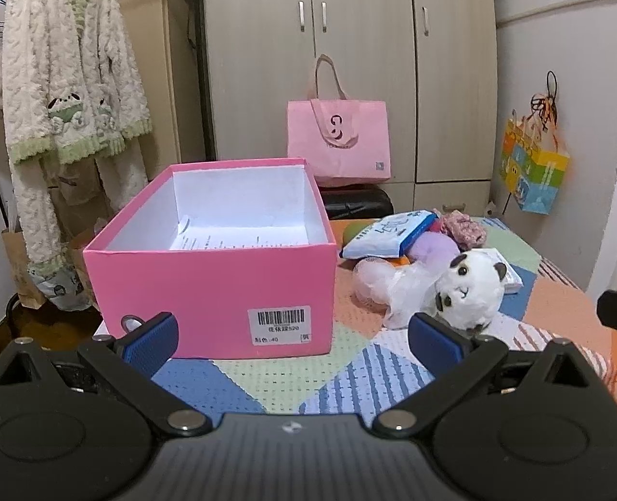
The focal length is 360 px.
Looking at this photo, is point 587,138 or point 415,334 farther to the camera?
point 587,138

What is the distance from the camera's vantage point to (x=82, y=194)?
4.086 ft

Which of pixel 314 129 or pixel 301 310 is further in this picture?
pixel 314 129

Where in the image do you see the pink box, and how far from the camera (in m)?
(213, 272), 0.262 m

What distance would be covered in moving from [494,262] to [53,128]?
1.02 metres

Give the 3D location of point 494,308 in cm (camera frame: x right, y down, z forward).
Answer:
(17.6, 5.7, 30.6)

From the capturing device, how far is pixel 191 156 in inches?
52.90

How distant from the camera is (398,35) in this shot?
3.388 feet

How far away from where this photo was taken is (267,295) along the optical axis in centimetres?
27.4

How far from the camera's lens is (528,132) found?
888 millimetres

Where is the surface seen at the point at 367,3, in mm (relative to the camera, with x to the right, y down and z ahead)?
(210, -815, 976)

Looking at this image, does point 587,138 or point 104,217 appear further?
point 104,217

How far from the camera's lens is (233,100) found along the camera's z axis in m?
1.09

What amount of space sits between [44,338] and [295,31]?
156.7 centimetres

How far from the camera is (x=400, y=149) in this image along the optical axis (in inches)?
47.96

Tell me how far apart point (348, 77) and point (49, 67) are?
93.0 cm

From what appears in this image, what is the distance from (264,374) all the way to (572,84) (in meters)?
1.06

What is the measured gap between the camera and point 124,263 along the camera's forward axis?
0.839 ft

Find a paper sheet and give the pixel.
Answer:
(218, 241)
